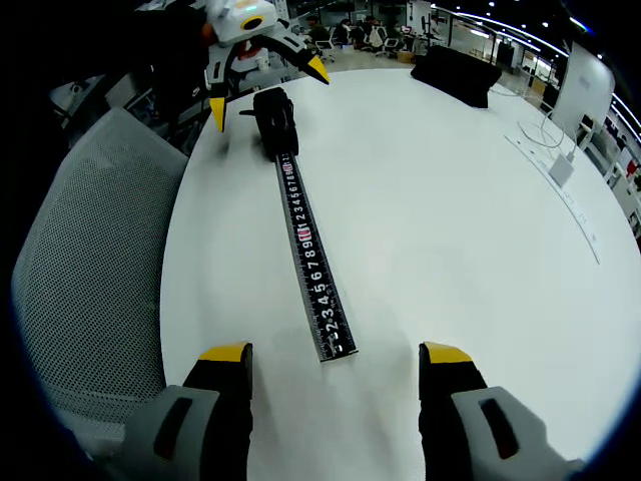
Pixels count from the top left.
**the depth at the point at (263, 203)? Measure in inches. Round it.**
9 in.

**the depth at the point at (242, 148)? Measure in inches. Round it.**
11 in.

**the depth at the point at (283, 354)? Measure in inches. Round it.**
6 in.

